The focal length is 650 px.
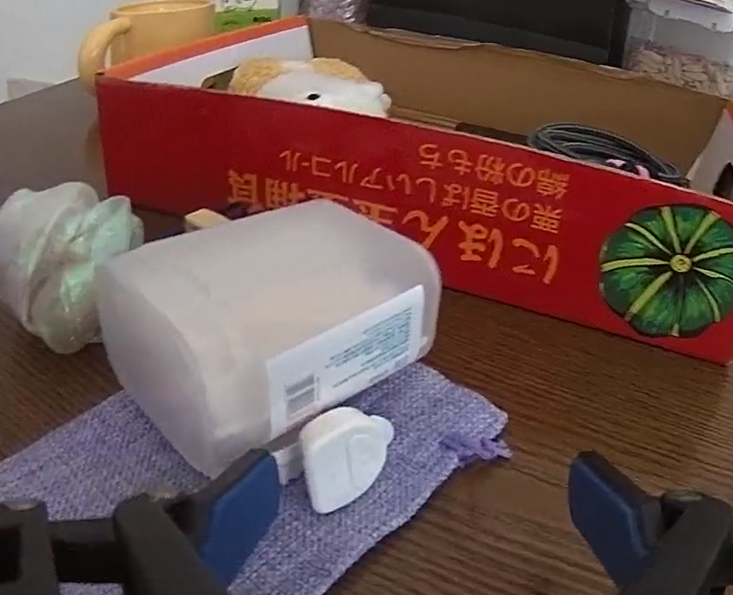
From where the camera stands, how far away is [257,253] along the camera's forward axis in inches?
7.04

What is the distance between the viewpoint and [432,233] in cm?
26.5

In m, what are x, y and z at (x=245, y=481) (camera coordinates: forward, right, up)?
(0.115, -0.023, -0.034)

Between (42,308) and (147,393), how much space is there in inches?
2.95

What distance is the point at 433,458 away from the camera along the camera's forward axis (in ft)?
0.612

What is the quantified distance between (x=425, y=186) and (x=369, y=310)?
0.103 m

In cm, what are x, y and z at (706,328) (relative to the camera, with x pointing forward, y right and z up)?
(23.3, 13.4, -1.2)

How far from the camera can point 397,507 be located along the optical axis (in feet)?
0.565

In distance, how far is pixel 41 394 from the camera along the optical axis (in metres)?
0.207

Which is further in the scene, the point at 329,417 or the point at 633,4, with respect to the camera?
the point at 633,4

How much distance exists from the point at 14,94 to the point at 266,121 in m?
1.263

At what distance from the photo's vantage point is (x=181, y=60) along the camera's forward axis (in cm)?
35.4

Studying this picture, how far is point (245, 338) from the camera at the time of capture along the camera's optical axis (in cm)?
14.9

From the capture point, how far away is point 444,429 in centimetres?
19.6

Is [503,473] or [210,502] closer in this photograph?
[210,502]

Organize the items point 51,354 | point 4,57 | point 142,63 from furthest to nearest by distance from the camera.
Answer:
point 4,57
point 142,63
point 51,354

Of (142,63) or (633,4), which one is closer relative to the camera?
(142,63)

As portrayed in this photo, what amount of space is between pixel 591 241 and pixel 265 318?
13.9 centimetres

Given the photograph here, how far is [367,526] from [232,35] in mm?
339

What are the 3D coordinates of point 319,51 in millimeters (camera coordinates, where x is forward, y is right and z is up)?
(482, -39, 191)

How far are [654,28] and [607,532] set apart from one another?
0.533m

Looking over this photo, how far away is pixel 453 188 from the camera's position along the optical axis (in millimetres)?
249

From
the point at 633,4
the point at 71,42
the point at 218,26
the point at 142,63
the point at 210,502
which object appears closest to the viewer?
the point at 210,502
